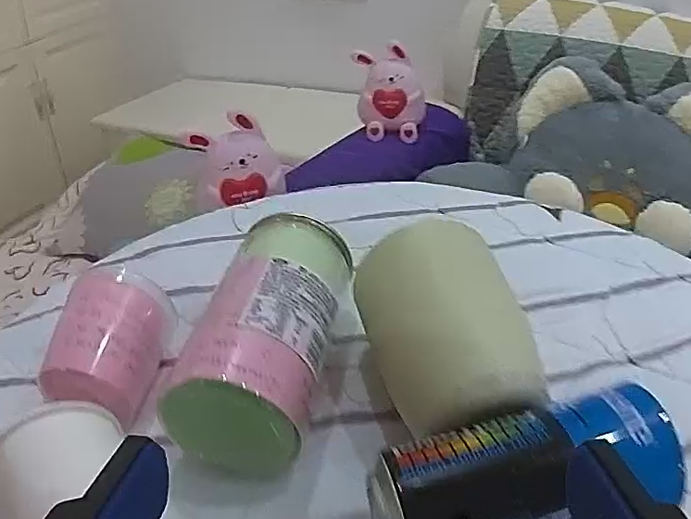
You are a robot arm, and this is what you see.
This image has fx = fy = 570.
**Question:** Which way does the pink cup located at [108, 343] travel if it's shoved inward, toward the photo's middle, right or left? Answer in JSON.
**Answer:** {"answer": "right"}

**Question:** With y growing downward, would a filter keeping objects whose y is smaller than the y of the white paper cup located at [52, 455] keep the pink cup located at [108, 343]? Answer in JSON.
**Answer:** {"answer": "yes"}

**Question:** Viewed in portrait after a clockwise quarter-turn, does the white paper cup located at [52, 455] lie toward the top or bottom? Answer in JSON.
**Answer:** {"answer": "top"}

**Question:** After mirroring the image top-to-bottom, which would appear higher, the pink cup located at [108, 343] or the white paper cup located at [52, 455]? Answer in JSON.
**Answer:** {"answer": "the white paper cup"}

